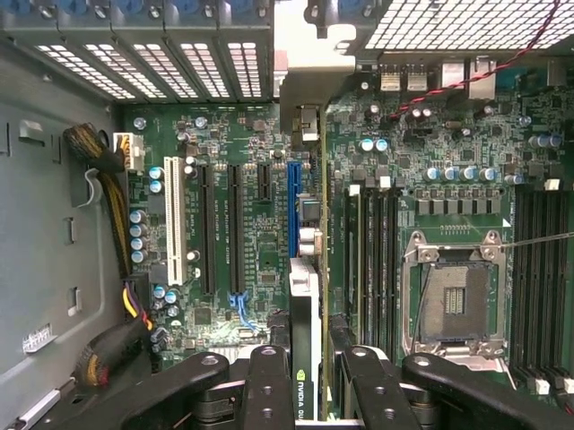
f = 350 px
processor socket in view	1
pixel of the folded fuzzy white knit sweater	not in view
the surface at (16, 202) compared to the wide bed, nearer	not in the image
